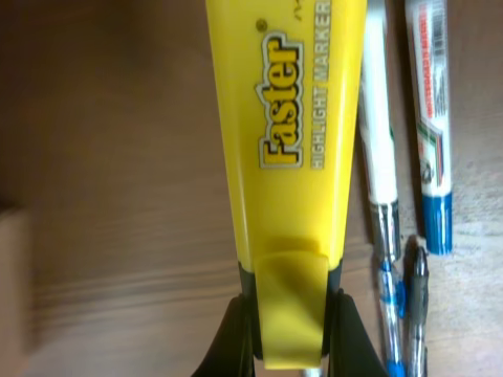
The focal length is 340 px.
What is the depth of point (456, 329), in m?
0.235
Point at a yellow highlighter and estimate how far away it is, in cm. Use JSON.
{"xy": [286, 42], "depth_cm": 5.7}
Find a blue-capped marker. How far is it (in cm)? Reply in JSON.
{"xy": [433, 174], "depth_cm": 17.3}
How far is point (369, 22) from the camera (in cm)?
14.4
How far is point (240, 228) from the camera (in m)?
0.074
